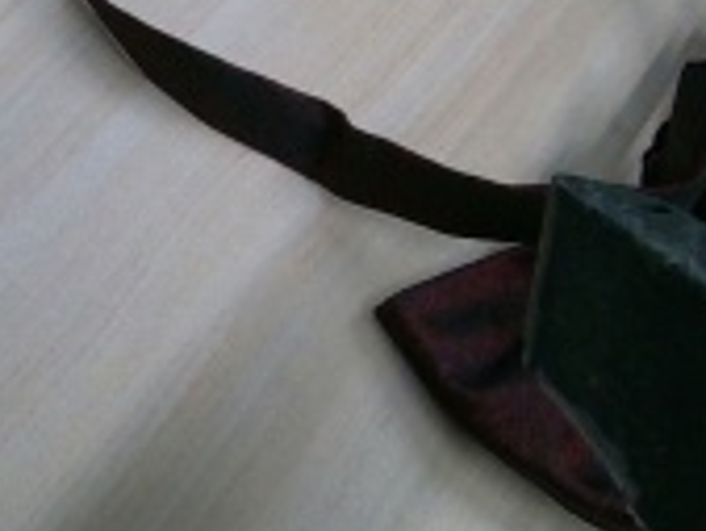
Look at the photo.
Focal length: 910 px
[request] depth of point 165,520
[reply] approx. 14.4 centimetres
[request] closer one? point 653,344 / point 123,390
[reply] point 653,344
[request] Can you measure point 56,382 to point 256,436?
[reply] approx. 3.4 centimetres
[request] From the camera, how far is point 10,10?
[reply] approx. 17.1 centimetres
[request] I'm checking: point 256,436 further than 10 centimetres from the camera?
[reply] yes
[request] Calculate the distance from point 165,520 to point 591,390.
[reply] approx. 7.5 centimetres
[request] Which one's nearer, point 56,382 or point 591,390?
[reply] point 591,390
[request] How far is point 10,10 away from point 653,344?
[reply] approx. 13.8 centimetres
